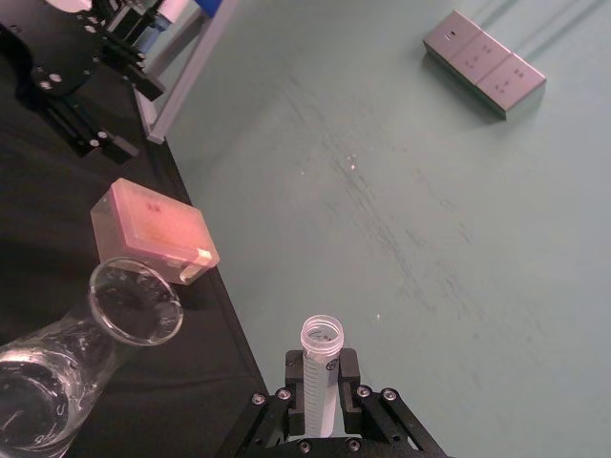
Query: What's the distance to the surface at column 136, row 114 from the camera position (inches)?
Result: Roughly 23.9 inches from the viewpoint.
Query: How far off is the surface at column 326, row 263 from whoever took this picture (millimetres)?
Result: 825 millimetres, roughly.
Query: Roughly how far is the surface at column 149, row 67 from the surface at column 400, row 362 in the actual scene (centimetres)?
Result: It comes to 69.7 centimetres.
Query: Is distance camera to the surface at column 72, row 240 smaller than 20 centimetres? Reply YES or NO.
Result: NO
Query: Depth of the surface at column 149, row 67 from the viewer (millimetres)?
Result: The depth is 647 millimetres.
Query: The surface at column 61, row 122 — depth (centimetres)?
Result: Maybe 25.1 centimetres.
